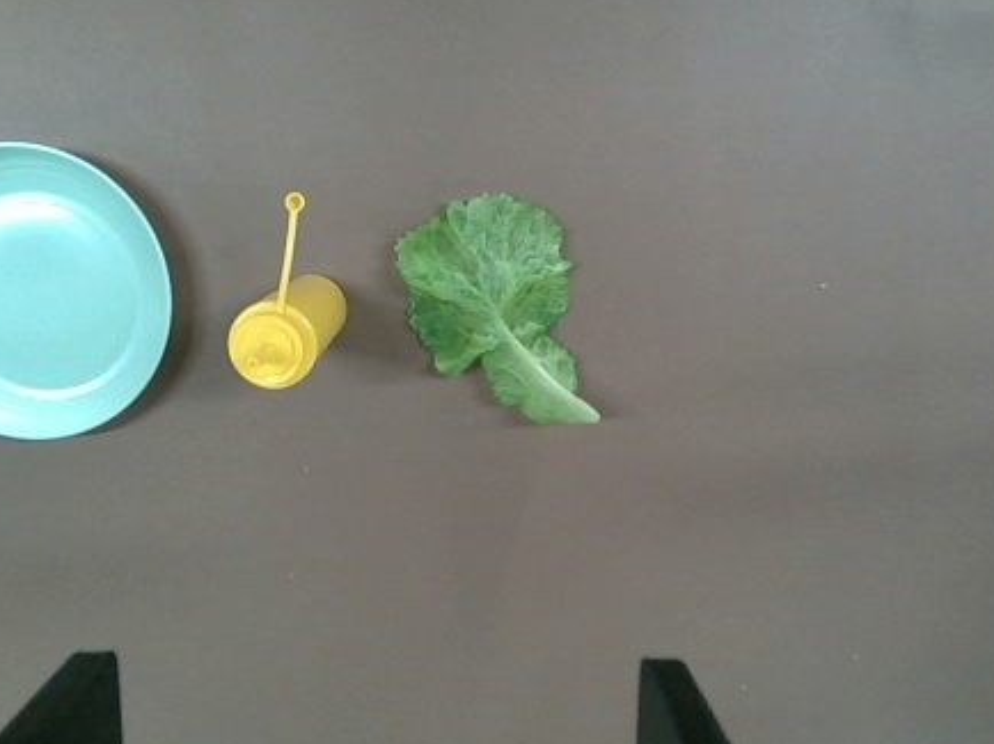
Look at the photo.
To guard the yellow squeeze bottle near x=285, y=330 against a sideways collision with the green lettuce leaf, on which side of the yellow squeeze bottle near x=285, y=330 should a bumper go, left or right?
Right

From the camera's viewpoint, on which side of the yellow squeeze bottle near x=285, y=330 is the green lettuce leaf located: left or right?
Right

